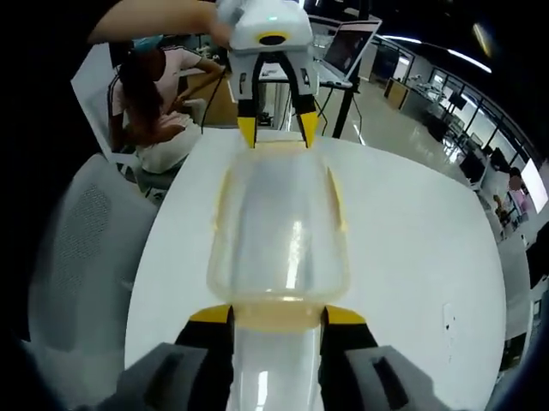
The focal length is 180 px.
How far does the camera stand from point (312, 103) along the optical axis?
181 millimetres

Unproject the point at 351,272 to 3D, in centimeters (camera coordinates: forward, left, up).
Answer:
(25.5, -11.9, -8.1)

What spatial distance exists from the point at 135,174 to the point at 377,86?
5.792 meters

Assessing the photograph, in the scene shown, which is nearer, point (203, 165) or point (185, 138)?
point (203, 165)

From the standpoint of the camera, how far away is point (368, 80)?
3.521 metres

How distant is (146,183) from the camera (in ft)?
2.483

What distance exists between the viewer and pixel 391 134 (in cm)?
197.6

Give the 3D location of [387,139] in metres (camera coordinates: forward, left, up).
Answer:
(1.864, -1.478, 1.057)

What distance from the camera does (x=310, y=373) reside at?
0.173 meters

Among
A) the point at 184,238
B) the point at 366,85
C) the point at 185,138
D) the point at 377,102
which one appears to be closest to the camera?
the point at 184,238

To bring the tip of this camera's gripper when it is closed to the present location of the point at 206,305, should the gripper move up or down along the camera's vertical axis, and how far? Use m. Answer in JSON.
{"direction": "down", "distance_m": 0.062}

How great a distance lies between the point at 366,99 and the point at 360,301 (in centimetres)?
398.5

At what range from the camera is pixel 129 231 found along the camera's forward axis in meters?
0.245

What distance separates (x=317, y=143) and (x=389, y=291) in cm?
37.7

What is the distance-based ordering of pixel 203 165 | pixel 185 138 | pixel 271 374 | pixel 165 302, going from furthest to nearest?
1. pixel 185 138
2. pixel 203 165
3. pixel 165 302
4. pixel 271 374

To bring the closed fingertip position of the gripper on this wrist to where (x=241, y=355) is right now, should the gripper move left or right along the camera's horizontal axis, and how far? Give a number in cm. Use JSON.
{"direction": "left", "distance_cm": 5.4}

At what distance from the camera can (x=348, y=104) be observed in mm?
551

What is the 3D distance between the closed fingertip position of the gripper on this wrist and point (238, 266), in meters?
0.120

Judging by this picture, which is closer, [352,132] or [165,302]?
[165,302]

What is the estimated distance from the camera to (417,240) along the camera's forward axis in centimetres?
29.2

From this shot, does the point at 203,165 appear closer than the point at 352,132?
Yes

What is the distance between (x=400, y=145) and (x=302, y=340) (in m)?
2.595

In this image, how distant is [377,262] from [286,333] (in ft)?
0.609

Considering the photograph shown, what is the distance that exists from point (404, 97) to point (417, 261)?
14.059 ft

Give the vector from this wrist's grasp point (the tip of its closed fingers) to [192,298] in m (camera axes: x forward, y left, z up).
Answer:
(0.092, 0.127, -0.055)

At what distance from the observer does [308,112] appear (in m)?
0.187

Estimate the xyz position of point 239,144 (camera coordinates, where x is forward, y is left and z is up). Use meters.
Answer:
(0.404, 0.084, 0.184)
